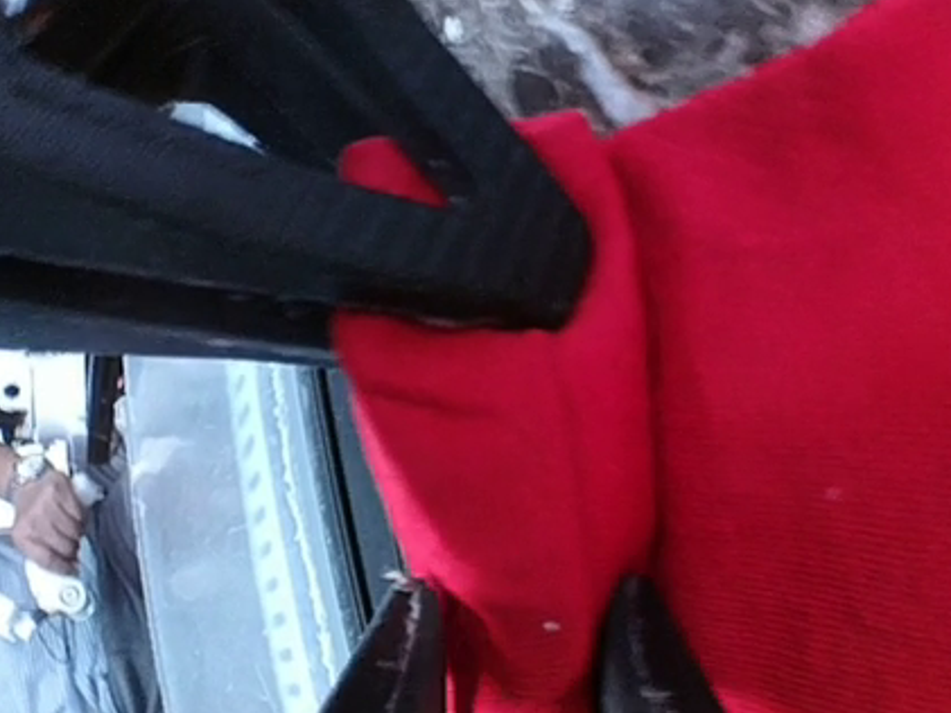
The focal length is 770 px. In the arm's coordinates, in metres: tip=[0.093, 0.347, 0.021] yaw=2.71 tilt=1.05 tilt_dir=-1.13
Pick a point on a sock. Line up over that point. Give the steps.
Sock: pixel (945, 427)
Spot straight below the gripper: (525, 615)
Gap right in the picture ≈ 0.040 m
Gap up in the picture ≈ 0.024 m
Picture right, in the arm's axes = (cos(yaw), sin(yaw)) = (cos(2.71), sin(2.71)) = (-0.908, 0.418)
Picture up, in the arm's axes = (-sin(yaw), cos(yaw)) = (-0.418, -0.908)
Move = gap right × picture right + gap up × picture up = 0.040 × (-0.908, 0.418) + 0.024 × (-0.418, -0.908) = (-0.046, -0.005) m
New position = tip + move = (0.093, 0.347) + (-0.046, -0.005) = (0.047, 0.342) m
Distance to move = √((-0.046)² + (-0.005)²) = 0.046 m
Lined up to begin with (within 0.02 m)? 0.046 ≥ 0.02, so no
